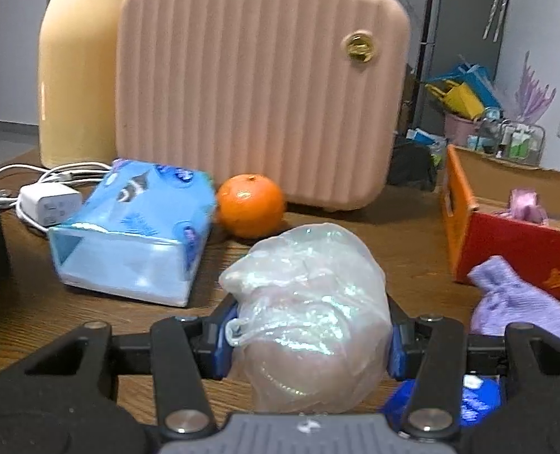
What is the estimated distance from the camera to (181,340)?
96 mm

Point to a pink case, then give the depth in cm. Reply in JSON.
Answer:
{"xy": [263, 105], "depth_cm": 39.6}

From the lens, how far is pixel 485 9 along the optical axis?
2.378 m

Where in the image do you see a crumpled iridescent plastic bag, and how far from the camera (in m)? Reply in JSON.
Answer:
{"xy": [310, 311], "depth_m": 0.118}

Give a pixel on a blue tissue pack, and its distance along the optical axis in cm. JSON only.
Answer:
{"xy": [135, 238], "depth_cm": 26.5}

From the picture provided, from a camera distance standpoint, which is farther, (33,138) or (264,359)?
(33,138)

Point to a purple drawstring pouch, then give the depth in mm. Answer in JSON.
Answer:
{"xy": [525, 311], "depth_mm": 250}

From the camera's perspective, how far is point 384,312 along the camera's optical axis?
4.80 inches

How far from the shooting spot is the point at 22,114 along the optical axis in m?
2.928

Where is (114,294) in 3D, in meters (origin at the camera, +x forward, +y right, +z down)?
(0.292, -0.124, 0.052)

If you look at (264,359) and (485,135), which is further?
(485,135)

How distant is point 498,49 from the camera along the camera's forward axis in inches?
97.98

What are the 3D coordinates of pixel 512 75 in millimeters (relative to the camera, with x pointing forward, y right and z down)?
(2221, 1467, -951)

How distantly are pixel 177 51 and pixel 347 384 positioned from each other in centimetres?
37.2

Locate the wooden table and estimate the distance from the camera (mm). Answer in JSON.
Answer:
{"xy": [397, 250], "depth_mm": 393}

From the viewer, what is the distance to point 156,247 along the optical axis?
26.7 cm

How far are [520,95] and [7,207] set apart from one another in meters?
2.503

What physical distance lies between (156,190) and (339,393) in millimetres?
245

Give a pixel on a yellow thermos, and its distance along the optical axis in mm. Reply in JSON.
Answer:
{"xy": [82, 49], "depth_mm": 418}

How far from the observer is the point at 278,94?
1.276ft

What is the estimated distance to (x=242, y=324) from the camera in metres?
0.117

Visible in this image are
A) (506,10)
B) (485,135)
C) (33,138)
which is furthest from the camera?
(33,138)

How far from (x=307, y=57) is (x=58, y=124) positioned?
0.320m
